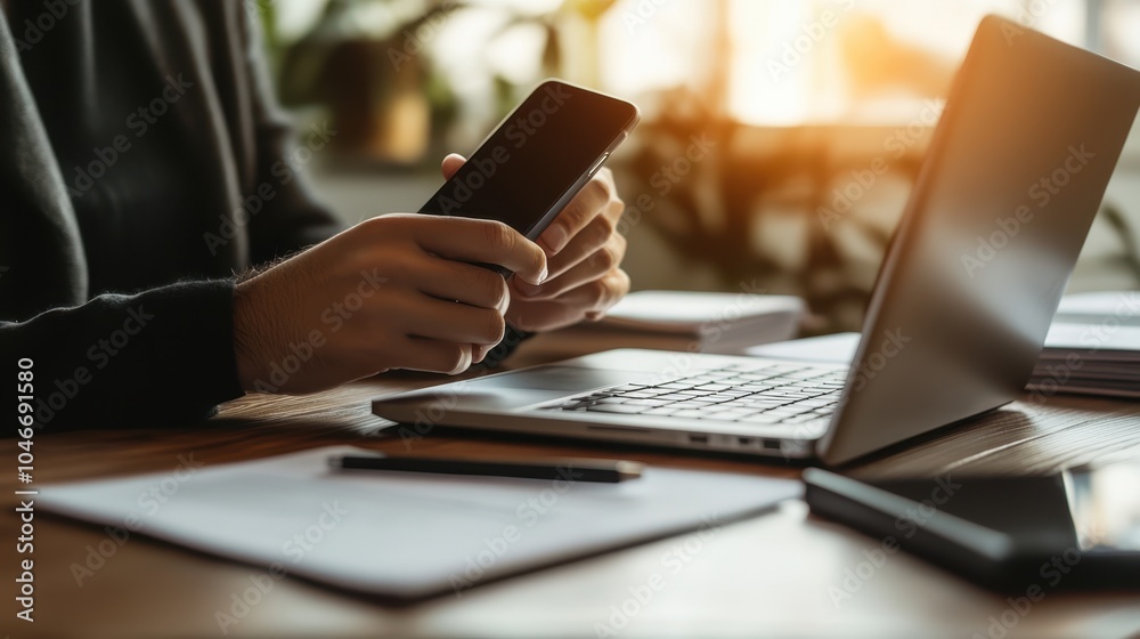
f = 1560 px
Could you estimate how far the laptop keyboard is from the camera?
0.802 meters.

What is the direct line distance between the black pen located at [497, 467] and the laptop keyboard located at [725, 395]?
0.174 meters.

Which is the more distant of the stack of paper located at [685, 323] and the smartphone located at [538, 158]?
The stack of paper.

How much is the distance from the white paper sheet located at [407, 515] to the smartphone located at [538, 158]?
0.272 meters.

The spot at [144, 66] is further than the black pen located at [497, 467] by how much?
0.563 meters.

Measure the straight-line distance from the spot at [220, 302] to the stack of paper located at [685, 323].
0.370 meters.

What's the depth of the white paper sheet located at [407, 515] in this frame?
0.609 meters.

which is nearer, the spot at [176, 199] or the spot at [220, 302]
The spot at [220, 302].

